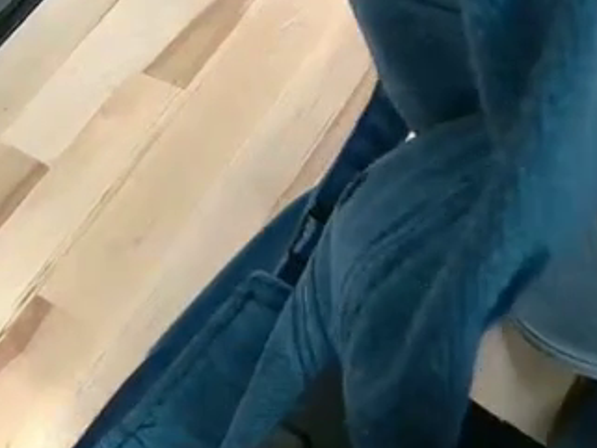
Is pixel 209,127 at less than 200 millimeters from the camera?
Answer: no
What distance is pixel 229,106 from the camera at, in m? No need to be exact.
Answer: Estimated at 0.31 meters.
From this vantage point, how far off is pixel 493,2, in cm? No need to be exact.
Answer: I'd say 8 centimeters.
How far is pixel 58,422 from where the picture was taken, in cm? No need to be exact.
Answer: It's about 25 centimeters away.
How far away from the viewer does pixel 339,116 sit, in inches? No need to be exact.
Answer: The camera is 12 inches from pixel 339,116.
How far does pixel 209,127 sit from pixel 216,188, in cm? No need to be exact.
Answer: They're about 4 centimeters apart.
